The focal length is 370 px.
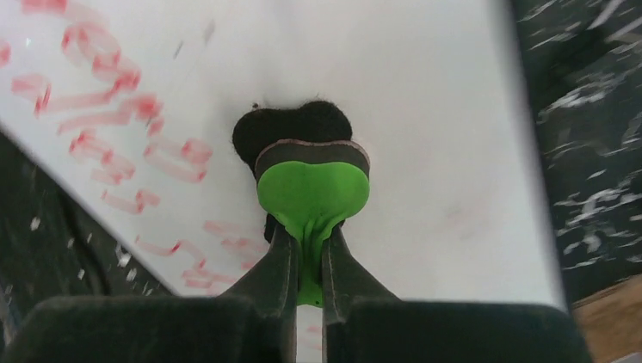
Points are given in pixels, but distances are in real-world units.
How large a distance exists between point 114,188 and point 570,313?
378mm

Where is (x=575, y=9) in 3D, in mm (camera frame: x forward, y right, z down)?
(311, 213, -144)

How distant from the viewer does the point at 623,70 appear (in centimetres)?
32.2

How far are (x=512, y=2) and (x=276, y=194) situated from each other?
0.972 ft

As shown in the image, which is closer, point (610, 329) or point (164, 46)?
point (164, 46)

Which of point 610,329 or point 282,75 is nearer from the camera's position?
point 282,75

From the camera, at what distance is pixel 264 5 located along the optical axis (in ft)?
0.346

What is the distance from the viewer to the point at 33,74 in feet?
0.461

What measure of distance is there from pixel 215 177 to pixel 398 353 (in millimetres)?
134

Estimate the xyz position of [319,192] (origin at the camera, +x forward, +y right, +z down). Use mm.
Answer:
(116, 0, 3)

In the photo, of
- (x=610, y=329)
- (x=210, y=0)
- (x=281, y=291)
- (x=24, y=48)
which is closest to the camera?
(x=281, y=291)

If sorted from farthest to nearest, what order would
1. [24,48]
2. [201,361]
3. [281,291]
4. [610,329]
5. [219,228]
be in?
1. [610,329]
2. [219,228]
3. [24,48]
4. [281,291]
5. [201,361]

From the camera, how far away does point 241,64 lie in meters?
0.118

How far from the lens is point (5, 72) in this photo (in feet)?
0.469

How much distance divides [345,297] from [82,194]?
6.34 inches

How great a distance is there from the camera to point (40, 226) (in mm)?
289

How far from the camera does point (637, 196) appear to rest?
33.6cm

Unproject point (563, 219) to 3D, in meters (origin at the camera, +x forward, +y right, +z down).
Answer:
(0.332, 0.216, 0.034)

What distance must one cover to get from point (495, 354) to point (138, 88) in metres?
0.139

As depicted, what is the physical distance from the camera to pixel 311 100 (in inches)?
4.80

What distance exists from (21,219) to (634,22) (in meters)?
0.529

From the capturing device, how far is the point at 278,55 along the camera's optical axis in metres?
0.114
